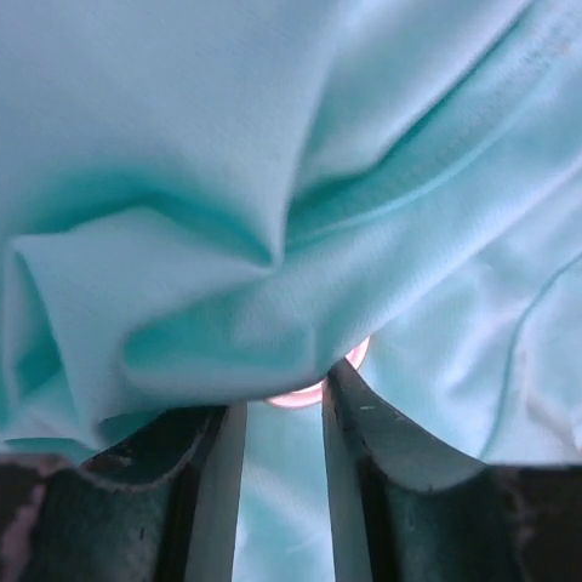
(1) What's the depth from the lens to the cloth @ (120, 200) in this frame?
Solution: about 4.3 in
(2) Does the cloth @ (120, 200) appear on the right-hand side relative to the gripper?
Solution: no
